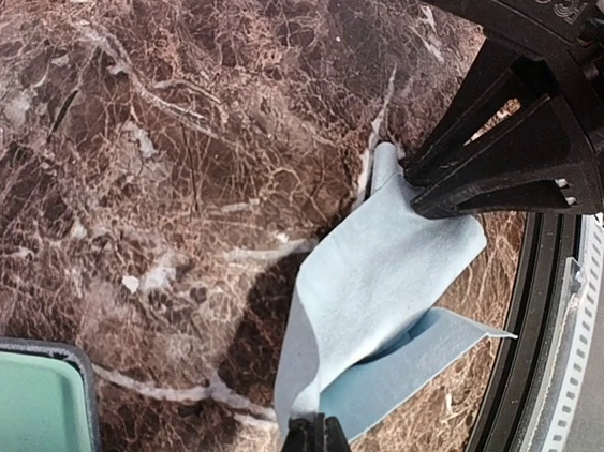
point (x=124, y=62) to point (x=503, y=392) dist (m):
0.24
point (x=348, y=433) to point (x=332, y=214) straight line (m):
0.08
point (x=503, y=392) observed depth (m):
0.17
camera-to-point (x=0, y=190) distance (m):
0.09
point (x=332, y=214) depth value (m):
0.14
